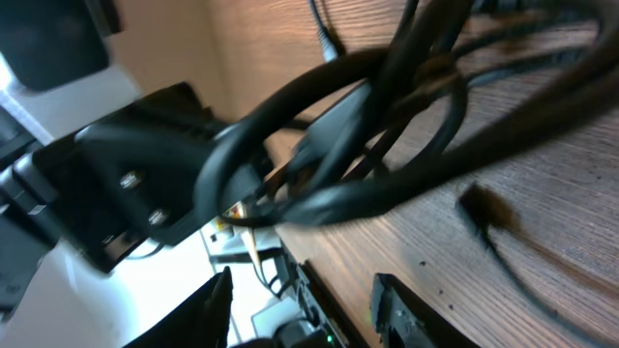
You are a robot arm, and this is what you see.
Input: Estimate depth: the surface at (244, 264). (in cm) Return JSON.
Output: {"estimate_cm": 257.8}
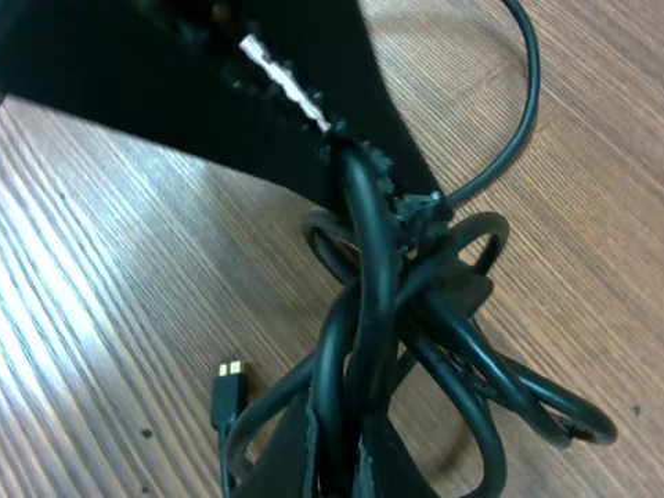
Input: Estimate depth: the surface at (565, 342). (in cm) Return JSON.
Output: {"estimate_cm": 19.6}
